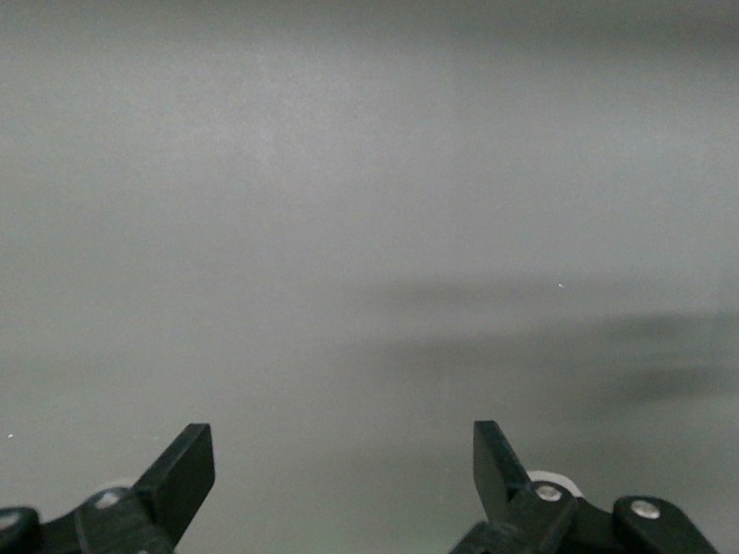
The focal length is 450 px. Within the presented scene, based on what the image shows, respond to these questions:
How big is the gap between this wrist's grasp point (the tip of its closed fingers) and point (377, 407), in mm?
426

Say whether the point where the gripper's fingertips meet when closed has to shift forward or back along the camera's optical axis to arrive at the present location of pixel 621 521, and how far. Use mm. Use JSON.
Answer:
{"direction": "back", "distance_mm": 68}

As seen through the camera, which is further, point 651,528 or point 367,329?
point 367,329

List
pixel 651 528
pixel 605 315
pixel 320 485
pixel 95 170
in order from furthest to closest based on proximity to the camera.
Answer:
pixel 320 485 > pixel 605 315 > pixel 95 170 > pixel 651 528

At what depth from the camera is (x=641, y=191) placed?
521 millimetres

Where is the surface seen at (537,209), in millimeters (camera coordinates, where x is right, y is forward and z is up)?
(193, 524, 85)

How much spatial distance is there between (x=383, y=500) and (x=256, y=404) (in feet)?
0.718

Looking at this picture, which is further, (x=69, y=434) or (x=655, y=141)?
(x=69, y=434)

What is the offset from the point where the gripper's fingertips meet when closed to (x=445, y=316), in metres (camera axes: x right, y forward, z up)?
(0.099, 0.387, 0.019)

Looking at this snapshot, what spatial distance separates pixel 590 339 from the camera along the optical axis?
56.1 centimetres

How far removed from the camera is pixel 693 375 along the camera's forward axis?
22.56 inches

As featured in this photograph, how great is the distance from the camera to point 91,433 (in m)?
0.582

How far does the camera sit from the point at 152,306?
545mm

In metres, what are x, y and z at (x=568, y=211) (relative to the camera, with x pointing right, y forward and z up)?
(0.231, 0.526, 0.083)

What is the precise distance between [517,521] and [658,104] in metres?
0.559

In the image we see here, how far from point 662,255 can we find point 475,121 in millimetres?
281

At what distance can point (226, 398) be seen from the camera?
57.3 cm

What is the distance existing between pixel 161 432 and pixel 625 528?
23.94 inches

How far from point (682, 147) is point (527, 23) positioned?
0.229 meters

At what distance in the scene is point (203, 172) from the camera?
0.511 m

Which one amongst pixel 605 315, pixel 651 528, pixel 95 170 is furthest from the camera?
pixel 605 315

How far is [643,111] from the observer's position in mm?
502

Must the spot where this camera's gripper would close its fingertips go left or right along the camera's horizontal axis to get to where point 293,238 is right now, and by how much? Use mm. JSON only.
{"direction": "left", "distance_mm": 83}

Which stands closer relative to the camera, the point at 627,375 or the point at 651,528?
the point at 651,528

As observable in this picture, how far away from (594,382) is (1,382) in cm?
75.7

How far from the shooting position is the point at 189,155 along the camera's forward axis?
0.507 meters

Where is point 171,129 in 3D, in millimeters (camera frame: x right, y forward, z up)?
(-227, 500, 171)
